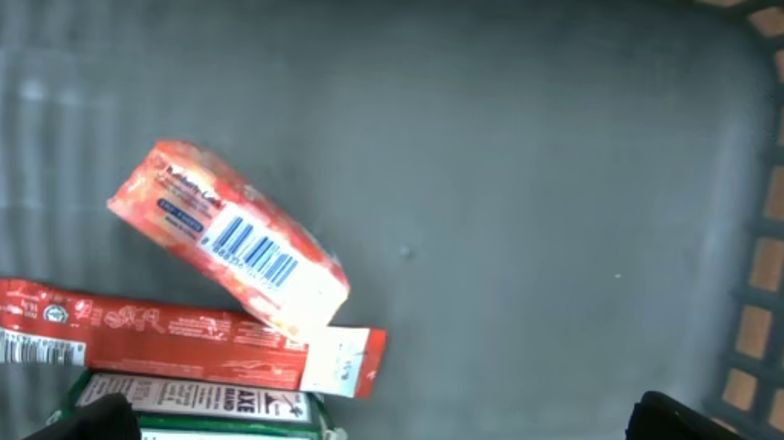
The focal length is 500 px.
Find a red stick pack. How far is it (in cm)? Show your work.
Position in the image: (37, 323)
Opposite edges: (168, 376), (177, 306)
Span in pixels = √((177 − 168)² + (376 − 306)²) = 71 px
Actual span ≈ 2.8 cm
Depth = focal length × actual span ÷ span in pixels = 500 × 2.8 ÷ 71 = 19.7 cm
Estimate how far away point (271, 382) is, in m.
0.207
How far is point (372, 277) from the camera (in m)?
0.220
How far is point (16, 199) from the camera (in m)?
0.178
